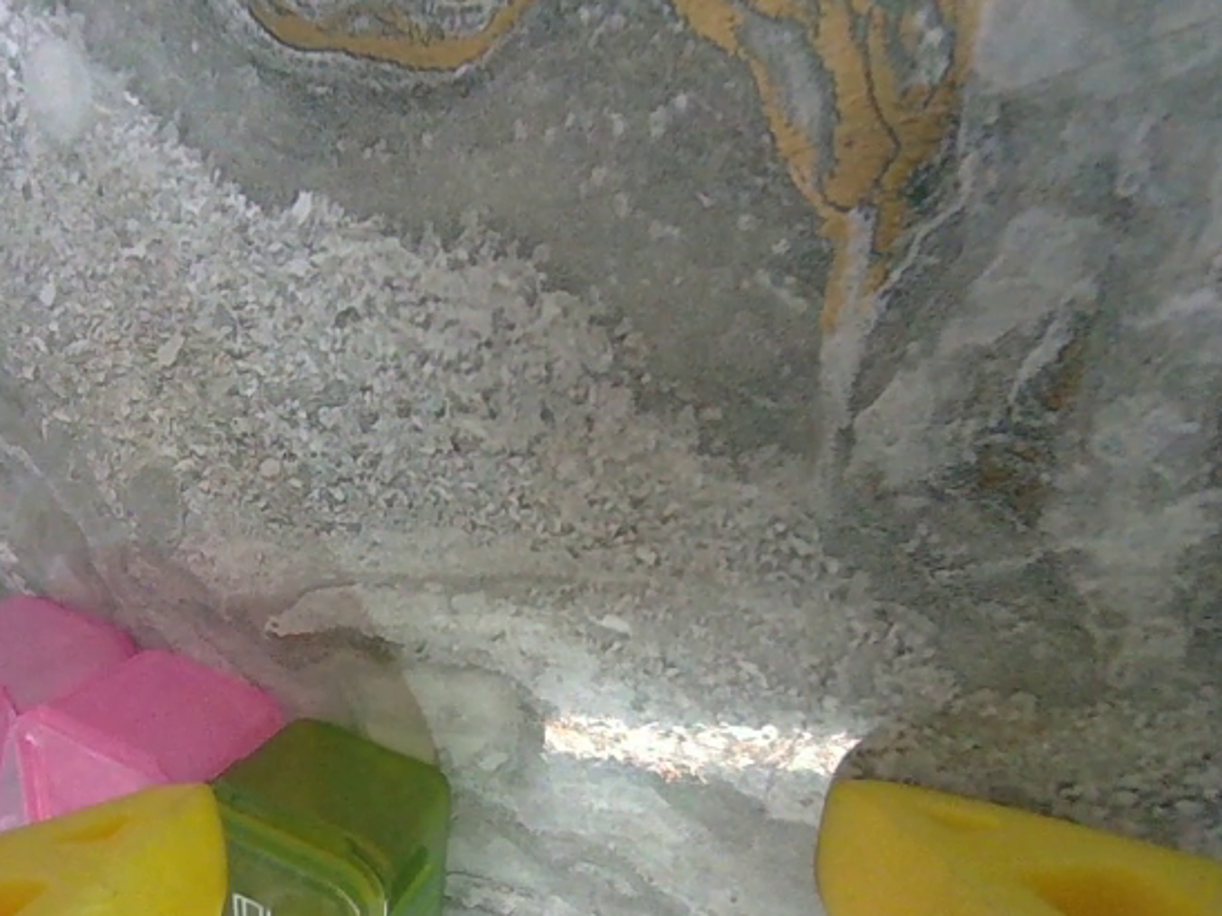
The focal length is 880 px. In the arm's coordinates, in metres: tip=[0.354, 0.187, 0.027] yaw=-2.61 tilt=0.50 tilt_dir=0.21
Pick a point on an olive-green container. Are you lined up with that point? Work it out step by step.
Olive-green container: at (333, 823)
Where the gripper would land: (578, 756)
Gap right in the image ≈ -0.022 m
Gap up in the image ≈ -0.004 m
Image right, in the arm's axes = (cos(yaw), sin(yaw)) = (cos(-2.61), sin(-2.61)) = (-0.862, -0.507)
Image up, in the arm's axes = (-sin(yaw), cos(yaw)) = (0.507, -0.862)
Move = gap right · image right + gap up · image up = -0.022 · (-0.862, -0.507) + (-0.004) · (0.507, -0.862) = (0.017, 0.015) m
Target = tip + move = (0.354, 0.187) + (0.017, 0.015) = (0.371, 0.202) m
Distance to move = √(0.017² + 0.015²) = 0.023 m
Lined up (within 0.02 m)? 0.023 ≥ 0.02, so no
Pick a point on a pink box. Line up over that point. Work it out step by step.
Pink box: at (16, 713)
Where the gripper would land: (578, 756)
Gap right in the image ≈ -0.070 m
Gap up in the image ≈ 0.001 m
Image right, in the arm's axes = (cos(yaw), sin(yaw)) = (cos(-2.61), sin(-2.61)) = (-0.862, -0.507)
Image up, in the arm's axes = (-sin(yaw), cos(yaw)) = (0.507, -0.862)
Move = gap right · image right + gap up · image up = -0.070 · (-0.862, -0.507) + 0.001 · (0.507, -0.862) = (0.061, 0.035) m
Target = tip + move = (0.354, 0.187) + (0.061, 0.035) = (0.415, 0.222) m
Distance to move = √(0.061² + 0.035²) = 0.070 m
Already lined up (within 0.02 m)? 0.070 ≥ 0.02, so no
